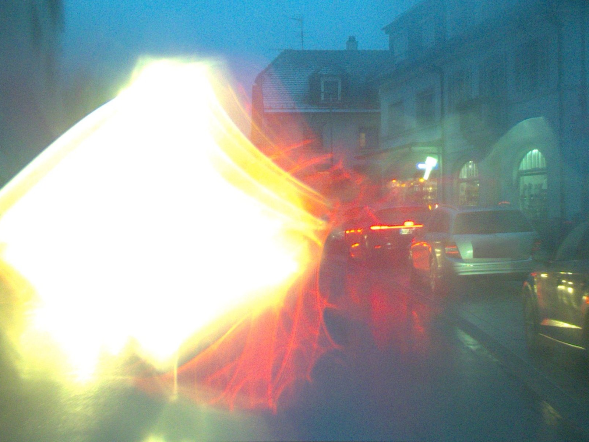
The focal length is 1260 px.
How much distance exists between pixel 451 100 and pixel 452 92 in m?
0.42

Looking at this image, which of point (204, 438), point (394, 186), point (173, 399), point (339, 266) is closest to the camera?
point (204, 438)

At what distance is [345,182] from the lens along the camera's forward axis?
6772 centimetres

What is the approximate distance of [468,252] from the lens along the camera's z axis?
19773 millimetres

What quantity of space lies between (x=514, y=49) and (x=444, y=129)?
8633 mm

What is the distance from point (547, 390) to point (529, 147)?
31.6 metres

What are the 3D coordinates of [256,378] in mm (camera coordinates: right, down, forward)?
(-332, 1370, 11103)

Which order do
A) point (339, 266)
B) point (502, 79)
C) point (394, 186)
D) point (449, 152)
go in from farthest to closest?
1. point (394, 186)
2. point (449, 152)
3. point (502, 79)
4. point (339, 266)

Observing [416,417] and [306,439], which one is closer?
[306,439]

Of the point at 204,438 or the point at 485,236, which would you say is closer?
the point at 204,438

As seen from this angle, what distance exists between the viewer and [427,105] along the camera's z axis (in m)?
53.0

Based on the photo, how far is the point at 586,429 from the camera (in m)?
8.46

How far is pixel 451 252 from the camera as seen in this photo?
1984 cm

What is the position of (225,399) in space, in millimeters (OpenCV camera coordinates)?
(-530, 1359, 9686)

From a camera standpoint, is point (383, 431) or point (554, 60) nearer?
point (383, 431)

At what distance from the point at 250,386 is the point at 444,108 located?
1593 inches

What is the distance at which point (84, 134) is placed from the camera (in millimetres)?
64052

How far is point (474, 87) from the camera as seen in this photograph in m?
47.5

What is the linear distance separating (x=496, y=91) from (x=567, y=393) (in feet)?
114

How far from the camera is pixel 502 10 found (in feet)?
144

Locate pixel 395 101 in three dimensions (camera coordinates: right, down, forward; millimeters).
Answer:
(4652, -5502, 58256)

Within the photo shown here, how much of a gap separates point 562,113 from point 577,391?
29.3 meters

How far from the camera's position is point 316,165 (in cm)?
6977
